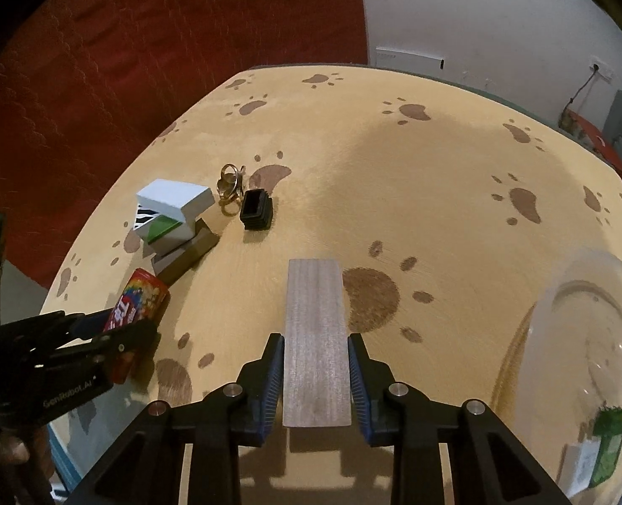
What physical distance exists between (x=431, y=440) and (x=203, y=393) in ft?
0.49

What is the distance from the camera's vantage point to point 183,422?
5.8 centimetres

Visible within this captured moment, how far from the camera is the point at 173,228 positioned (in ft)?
0.59

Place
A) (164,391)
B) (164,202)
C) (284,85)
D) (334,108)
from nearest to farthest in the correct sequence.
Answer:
(164,391) < (164,202) < (334,108) < (284,85)

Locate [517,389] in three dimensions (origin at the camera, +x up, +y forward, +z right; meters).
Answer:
(-0.085, 0.109, 0.133)

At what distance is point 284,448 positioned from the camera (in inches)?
4.72

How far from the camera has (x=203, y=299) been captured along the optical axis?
0.589ft

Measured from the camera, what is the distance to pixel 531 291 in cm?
13.9

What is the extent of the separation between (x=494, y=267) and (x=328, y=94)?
29.1 cm

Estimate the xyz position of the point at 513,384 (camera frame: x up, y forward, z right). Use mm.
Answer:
(-82, 112, 130)

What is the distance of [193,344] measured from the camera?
16.2 cm

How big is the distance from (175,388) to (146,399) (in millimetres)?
33

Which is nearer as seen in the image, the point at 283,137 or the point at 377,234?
the point at 377,234

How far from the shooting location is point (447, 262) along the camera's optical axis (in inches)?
6.39

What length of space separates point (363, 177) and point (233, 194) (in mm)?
114

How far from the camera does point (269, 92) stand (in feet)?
1.11

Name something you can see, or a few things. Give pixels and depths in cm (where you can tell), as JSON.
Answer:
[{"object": "grey-brown wooden plank", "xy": [314, 306], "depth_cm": 12.3}, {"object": "can", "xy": [142, 299], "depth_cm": 15.8}, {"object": "black cap", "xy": [255, 207], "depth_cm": 19.2}, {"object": "clear bowl", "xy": [589, 356]}]

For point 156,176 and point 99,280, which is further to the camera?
point 156,176
